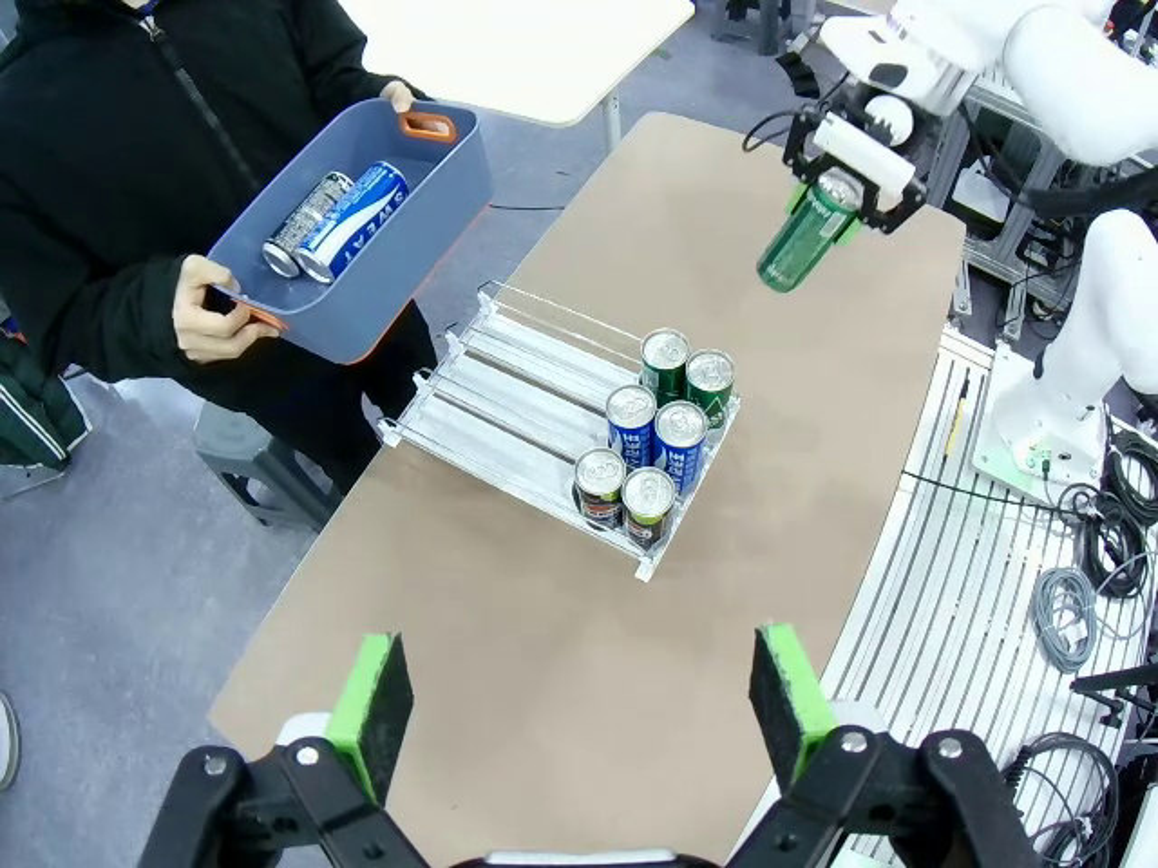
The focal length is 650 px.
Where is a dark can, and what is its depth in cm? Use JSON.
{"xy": [648, 489], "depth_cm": 62.3}
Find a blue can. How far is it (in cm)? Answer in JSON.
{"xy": [348, 226], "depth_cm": 59.5}
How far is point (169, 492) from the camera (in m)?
1.821
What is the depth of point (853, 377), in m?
0.800
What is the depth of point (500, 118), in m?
2.474
